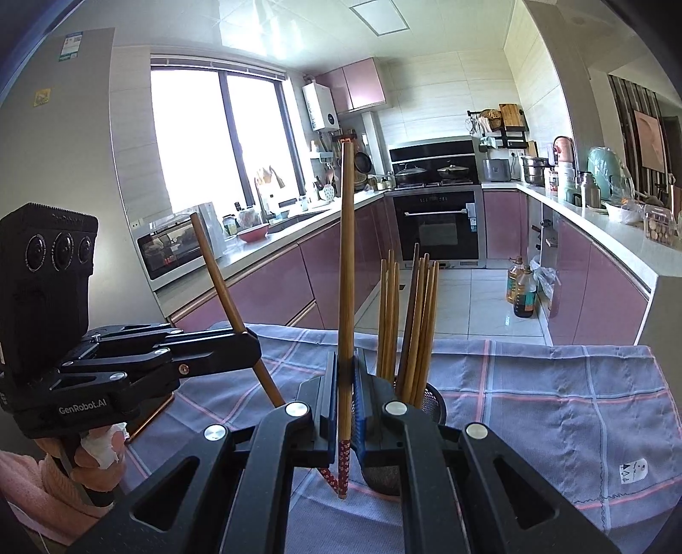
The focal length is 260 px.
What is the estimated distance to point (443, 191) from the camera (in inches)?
80.85

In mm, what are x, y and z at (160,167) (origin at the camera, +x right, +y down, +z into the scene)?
(-982, -683, 1026)

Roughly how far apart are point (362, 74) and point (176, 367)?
2.976 meters

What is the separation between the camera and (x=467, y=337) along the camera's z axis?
1471mm

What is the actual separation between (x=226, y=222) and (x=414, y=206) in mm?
1616

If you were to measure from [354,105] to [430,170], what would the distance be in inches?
41.57

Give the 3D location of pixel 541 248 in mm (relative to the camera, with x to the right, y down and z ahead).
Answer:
(1291, -303, 1326)

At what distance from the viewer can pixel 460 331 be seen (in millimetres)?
1538

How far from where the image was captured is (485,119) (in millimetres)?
1869

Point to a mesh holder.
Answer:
(430, 402)

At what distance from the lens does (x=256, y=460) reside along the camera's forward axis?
5.6 cm

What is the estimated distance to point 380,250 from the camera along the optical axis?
7.680 feet

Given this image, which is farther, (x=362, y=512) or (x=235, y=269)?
(x=235, y=269)

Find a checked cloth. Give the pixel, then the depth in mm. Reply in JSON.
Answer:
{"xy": [554, 383], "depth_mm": 247}

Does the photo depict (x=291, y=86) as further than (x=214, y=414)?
Yes

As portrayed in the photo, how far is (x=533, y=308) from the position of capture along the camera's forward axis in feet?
4.658

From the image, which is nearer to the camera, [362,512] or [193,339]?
[193,339]

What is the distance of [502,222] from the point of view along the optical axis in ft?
6.300

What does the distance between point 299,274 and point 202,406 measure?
93.7 cm
